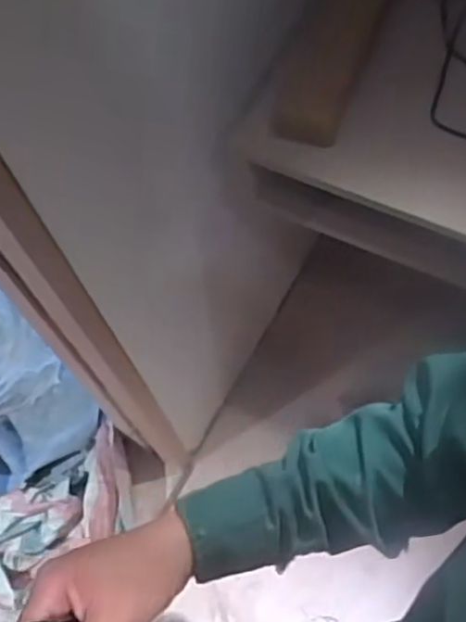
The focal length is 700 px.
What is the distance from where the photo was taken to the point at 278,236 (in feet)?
4.903

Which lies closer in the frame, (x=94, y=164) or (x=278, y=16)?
(x=278, y=16)

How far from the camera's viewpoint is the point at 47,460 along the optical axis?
1450mm

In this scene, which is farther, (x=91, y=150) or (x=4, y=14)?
(x=91, y=150)

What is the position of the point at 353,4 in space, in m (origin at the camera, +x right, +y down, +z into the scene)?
(0.180, -0.441, 1.077)

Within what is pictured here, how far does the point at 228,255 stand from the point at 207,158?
0.246m

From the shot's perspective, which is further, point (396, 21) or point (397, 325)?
point (397, 325)

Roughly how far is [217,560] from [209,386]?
1.105m

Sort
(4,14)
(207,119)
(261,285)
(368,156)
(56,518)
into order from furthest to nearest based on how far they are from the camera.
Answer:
(261,285), (56,518), (207,119), (368,156), (4,14)

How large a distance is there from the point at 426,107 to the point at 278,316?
2.205 feet

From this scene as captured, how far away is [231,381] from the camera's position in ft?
5.124

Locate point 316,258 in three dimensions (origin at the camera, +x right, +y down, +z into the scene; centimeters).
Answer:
(18.2, -11.0, 152.1)

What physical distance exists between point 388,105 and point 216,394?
0.774 m

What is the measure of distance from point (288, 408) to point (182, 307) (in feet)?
1.095

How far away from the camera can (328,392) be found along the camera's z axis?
5.198 ft

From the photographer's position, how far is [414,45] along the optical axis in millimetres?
1034

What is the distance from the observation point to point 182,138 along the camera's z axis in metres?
1.212

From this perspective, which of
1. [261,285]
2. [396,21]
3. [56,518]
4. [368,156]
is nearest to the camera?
[368,156]

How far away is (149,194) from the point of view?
129.2cm

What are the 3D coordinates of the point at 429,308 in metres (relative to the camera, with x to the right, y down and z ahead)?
(0.428, -0.005, 1.498)

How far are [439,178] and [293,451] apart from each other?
1.892 ft

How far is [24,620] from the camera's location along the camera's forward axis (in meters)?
0.401

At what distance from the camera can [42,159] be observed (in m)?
1.212
